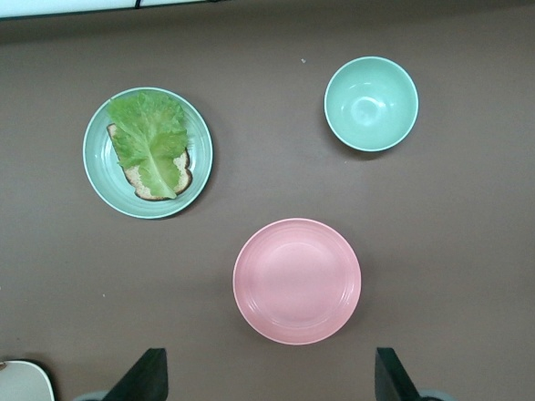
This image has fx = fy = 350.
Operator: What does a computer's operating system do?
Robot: It manages the computer's hardware and lets other programs run on it.
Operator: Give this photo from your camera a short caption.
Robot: Tableware and lettuce-topped bread
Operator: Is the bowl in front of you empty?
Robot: Yes, it's empty.
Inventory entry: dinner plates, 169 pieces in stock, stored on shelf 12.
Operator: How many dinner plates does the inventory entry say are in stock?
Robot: The entry lists 169 pieces in stock.
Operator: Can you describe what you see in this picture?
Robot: On a plain grey-brown surface there is a slice of bread topped with a lettuce leaf on a light green plate, along with an empty pink plate and an empty green bowl.
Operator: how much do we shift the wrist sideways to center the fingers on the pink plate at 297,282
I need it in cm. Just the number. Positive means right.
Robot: 1.4
